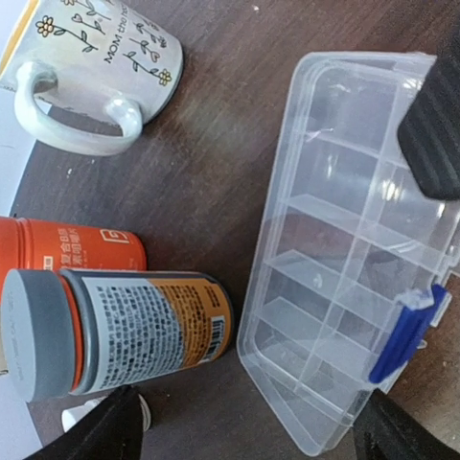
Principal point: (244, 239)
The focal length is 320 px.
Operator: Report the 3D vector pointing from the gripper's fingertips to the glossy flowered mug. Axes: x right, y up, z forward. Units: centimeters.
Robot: (-9.4, 16.2, 6.3)
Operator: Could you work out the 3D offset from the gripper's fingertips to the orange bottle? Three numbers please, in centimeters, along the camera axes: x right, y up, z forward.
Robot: (-12.4, 5.1, 4.9)
